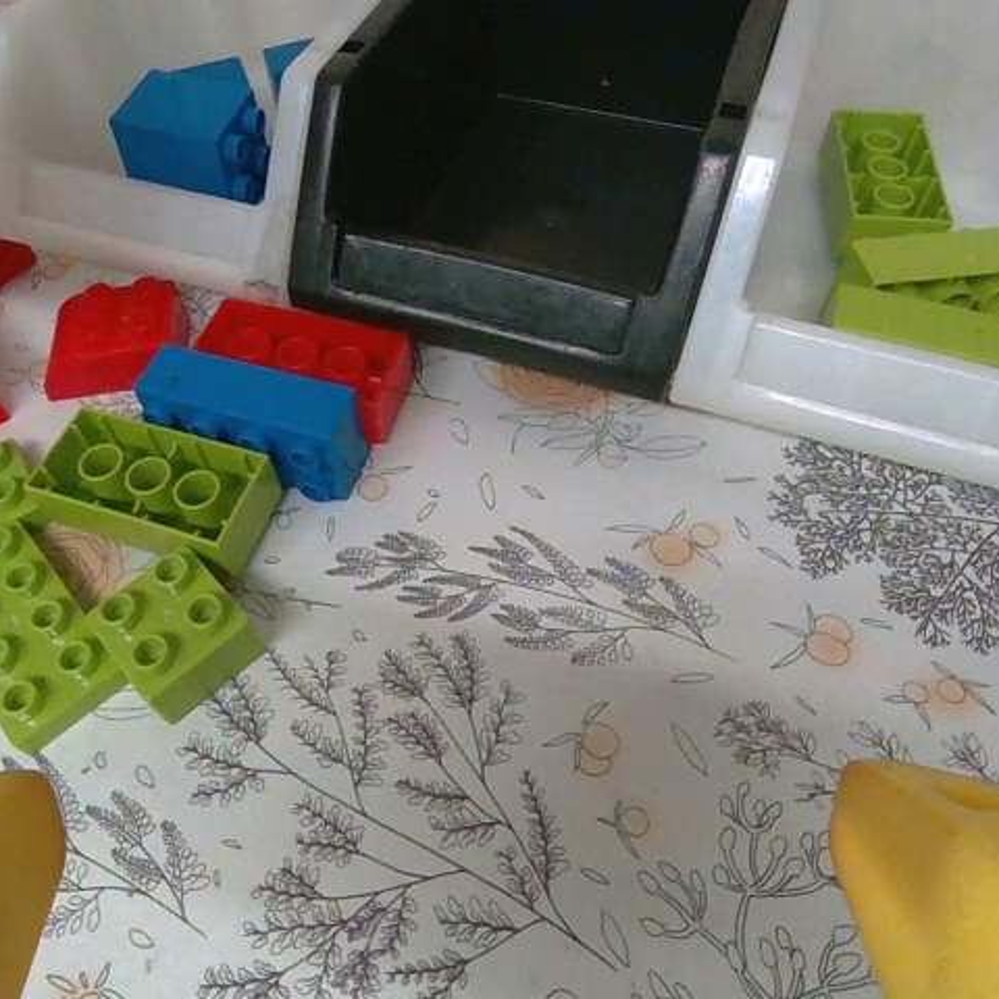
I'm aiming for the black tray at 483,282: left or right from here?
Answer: right
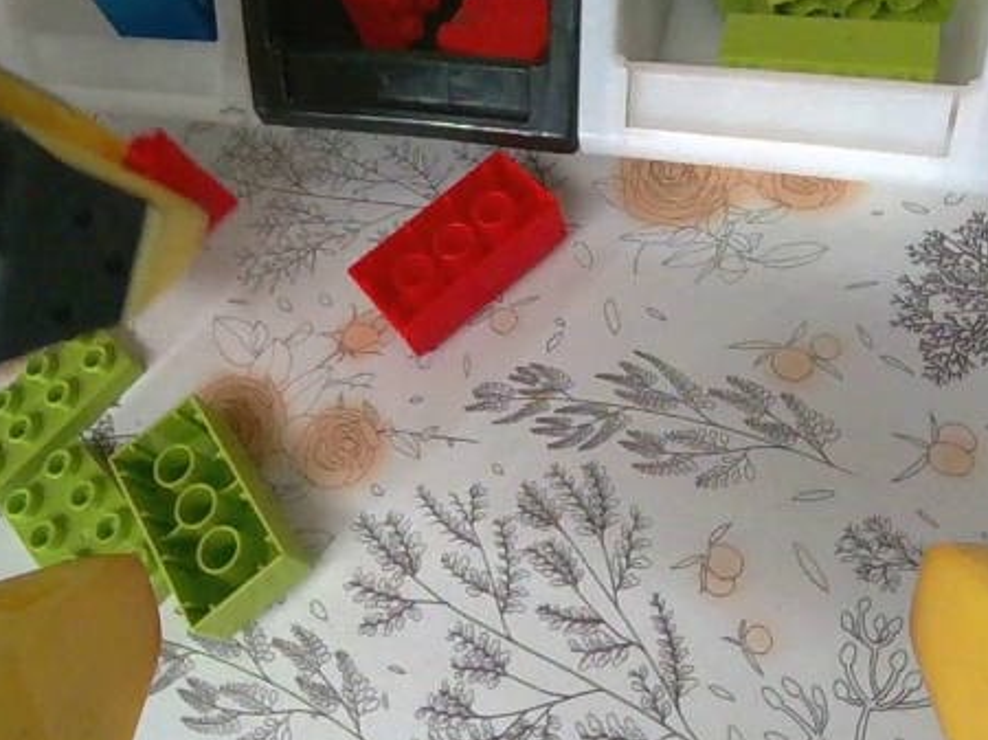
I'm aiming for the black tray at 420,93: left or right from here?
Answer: left
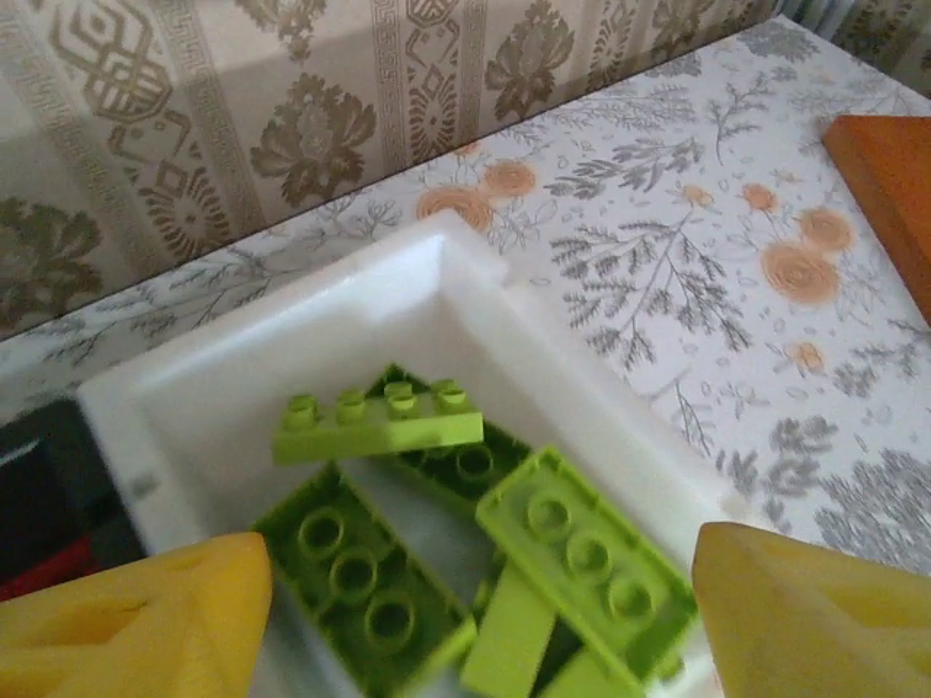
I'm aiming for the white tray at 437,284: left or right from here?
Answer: left
